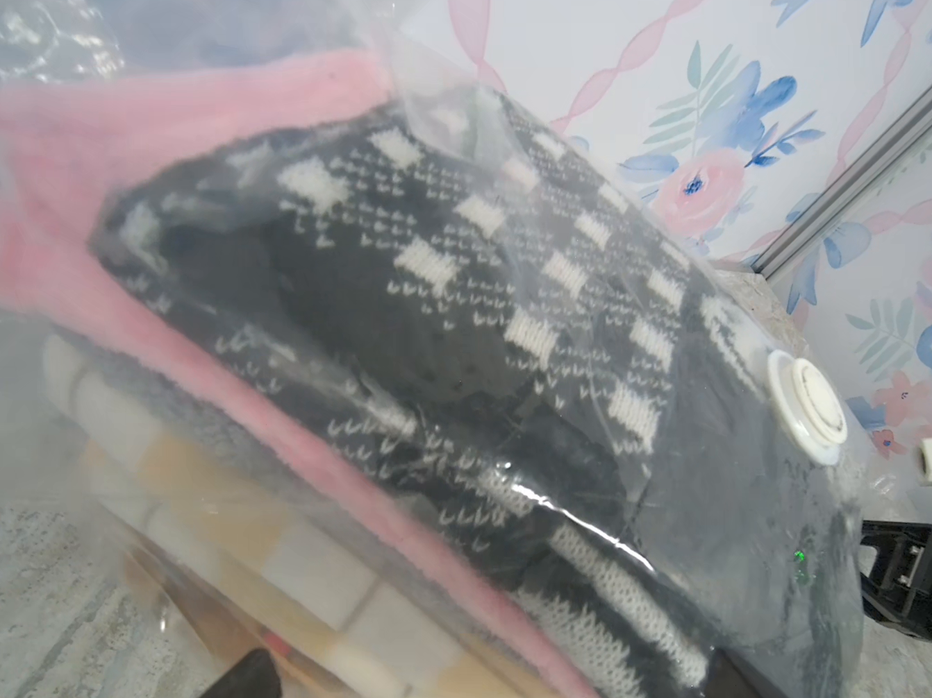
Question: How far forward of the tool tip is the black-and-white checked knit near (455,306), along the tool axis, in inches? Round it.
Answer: 3 in

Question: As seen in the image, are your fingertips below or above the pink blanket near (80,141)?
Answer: below

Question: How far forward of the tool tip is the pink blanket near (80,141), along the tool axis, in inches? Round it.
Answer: 3 in

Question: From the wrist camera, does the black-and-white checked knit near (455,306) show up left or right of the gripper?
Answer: left

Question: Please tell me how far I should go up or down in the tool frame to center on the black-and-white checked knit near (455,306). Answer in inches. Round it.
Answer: 2 in up

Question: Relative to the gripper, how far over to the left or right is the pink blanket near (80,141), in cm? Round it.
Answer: 12 cm to the left

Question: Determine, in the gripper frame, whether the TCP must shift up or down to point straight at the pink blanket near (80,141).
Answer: up

